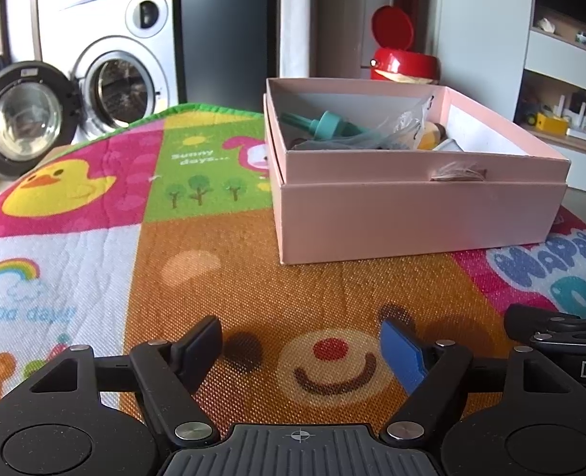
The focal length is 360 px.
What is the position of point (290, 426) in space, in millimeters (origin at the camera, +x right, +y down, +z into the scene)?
(-1, 36, 62)

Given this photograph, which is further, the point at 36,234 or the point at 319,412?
the point at 36,234

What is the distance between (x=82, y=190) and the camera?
28.3cm

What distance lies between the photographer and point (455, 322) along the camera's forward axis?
6.68 inches

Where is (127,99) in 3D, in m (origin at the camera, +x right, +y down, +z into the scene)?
(-0.697, -0.581, 1.322)

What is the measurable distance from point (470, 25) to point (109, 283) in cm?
166.3

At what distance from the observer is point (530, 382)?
7.9cm

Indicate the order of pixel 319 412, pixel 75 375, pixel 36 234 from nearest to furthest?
1. pixel 75 375
2. pixel 319 412
3. pixel 36 234

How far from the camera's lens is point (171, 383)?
0.256 ft

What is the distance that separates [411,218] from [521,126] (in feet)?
5.886

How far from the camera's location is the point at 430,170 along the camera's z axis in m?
0.180

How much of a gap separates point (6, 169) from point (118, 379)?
1561 mm

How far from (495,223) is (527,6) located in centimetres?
162.0

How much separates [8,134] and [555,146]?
2554 millimetres

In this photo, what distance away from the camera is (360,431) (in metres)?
0.061

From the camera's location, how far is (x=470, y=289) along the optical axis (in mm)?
190

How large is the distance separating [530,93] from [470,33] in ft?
1.950

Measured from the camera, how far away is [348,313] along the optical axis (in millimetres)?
176

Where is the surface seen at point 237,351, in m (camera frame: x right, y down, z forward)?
(-0.025, 0.052, 0.157)

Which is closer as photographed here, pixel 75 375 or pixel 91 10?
pixel 75 375

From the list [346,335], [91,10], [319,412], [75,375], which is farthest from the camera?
[91,10]

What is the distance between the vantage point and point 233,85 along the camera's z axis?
3.851ft

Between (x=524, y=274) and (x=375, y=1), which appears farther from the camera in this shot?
(x=375, y=1)
